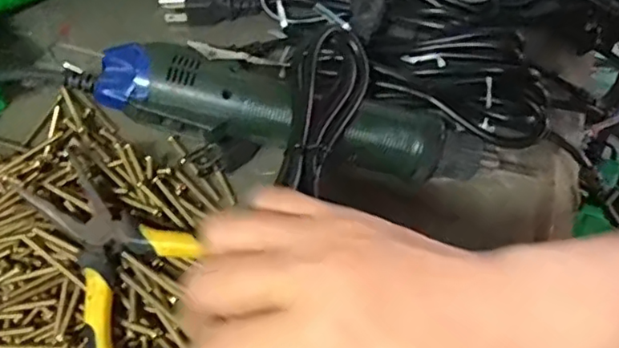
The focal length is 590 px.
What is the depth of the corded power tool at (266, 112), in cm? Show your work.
Edges: (102, 70), (478, 169)
True span across the line of sight: about 22.4 cm
Span in the image = sqrt((478 - 102)^2 + (169 - 70)^2) = 389 px
Depth = focal length * true span / span in the image = 590 * 22.4 / 389 = 34.0 cm
